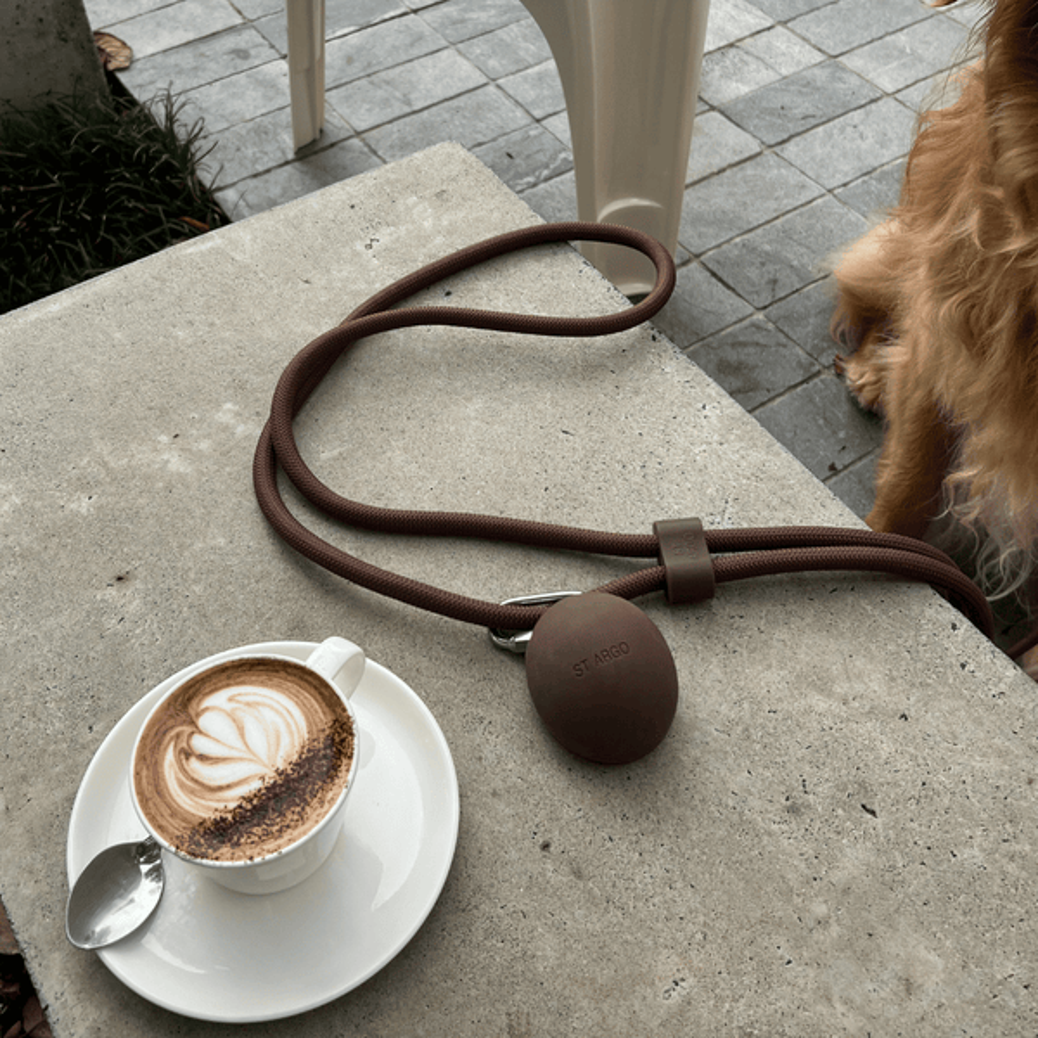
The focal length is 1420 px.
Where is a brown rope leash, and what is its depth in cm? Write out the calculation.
Position in the image: (642, 582)
Edges: (274, 395), (980, 592)
Span in pixels = sqrt((980 - 274)**2 + (592 - 395)**2) = 733 px
Real span ~ 32.6 cm
Distance from the camera = focal length * real span / span in pixels = 1420 * 32.6 / 733 = 63.2 cm
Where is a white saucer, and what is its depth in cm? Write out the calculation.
Position in the image: (300, 919)
Edges: (109, 967), (455, 781)
Span in pixels = sqrt((455 - 109)**2 + (967 - 781)**2) = 393 px
Real span ~ 14.4 cm
Distance from the camera = focal length * real span / span in pixels = 1420 * 14.4 / 393 = 52.0 cm
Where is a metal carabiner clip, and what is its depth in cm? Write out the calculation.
Position in the image: (525, 637)
Edges: (497, 646), (582, 592)
Span in pixels = sqrt((582 - 497)**2 + (646 - 592)**2) = 101 px
Real span ~ 4.3 cm
Distance from the camera = focal length * real span / span in pixels = 1420 * 4.3 / 101 = 60.5 cm
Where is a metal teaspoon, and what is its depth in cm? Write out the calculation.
Position in the image: (115, 893)
Edges: (73, 943), (156, 843)
Span in pixels = sqrt((156 - 73)**2 + (943 - 843)**2) = 130 px
Real span ~ 4.8 cm
Distance from the camera = focal length * real span / span in pixels = 1420 * 4.8 / 130 = 52.4 cm
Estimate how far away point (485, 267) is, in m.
0.756
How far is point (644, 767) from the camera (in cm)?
57.8
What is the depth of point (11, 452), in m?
0.676
